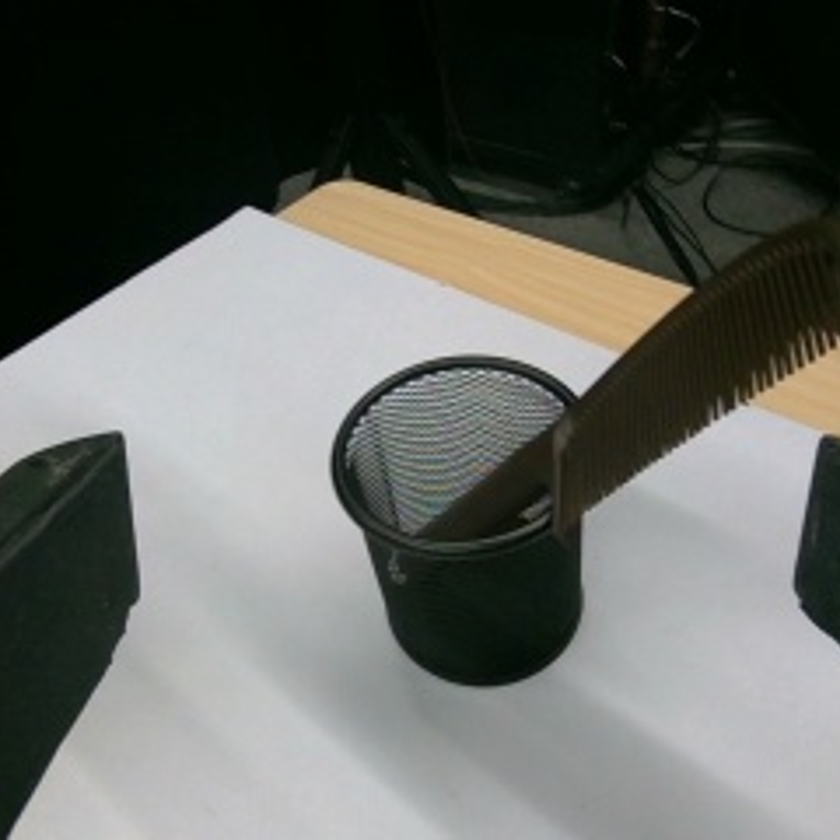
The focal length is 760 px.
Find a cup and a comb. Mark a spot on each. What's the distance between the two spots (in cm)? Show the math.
Cup: at (484, 596), depth ≈ 25.4 cm
Comb: at (782, 306), depth ≈ 17.4 cm
Offset across the image ≈ 10.4 cm
Depth offset = 25.4 − 17.4 = 8.0 cm
Straight-line distance = √(offset across the image² + depth offset²) = √(10.4² + 8.0²) = 13.1 cm
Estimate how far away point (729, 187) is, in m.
1.68
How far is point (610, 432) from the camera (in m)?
0.22
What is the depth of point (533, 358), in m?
0.43
